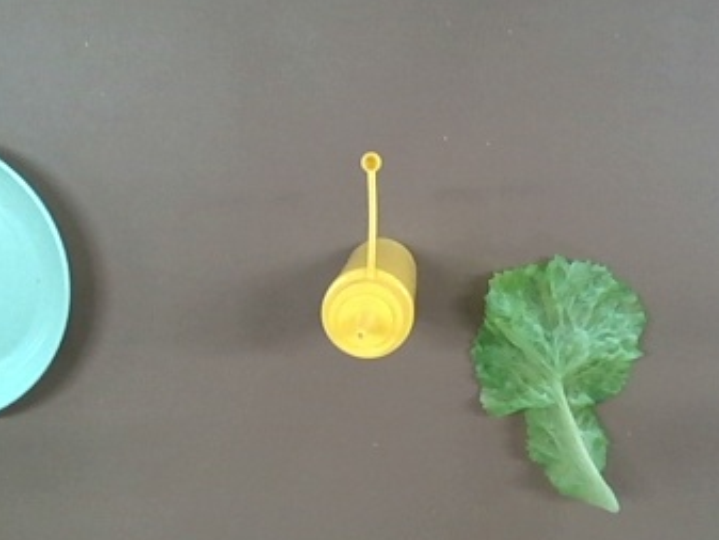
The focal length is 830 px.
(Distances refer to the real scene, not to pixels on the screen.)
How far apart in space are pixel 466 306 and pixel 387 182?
0.327 ft

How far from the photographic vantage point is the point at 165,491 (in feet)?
1.964

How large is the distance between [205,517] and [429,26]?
1.236 feet

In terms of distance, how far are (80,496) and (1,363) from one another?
0.364 ft

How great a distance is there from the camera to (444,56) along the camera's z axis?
21.23 inches

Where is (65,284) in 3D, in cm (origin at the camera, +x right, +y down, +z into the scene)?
(-19.6, 1.0, 56.3)

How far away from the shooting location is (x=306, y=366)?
22.72 inches

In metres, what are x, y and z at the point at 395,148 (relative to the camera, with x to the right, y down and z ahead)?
(0.025, -0.080, 0.551)

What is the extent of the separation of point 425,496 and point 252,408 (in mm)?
138

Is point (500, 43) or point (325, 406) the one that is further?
point (325, 406)

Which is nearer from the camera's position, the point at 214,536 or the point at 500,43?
the point at 500,43

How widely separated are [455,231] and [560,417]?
14.2cm

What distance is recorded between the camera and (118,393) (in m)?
0.591

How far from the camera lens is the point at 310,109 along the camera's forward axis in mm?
551

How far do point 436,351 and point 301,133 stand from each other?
0.568 feet

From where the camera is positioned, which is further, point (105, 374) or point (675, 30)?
point (105, 374)

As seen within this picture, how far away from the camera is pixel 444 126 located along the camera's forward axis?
1.791 feet

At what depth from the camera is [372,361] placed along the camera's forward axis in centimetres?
57.3

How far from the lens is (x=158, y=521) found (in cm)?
60.3

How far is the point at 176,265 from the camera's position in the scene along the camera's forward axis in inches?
22.60

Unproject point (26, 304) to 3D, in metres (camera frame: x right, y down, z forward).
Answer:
(-0.228, 0.024, 0.579)
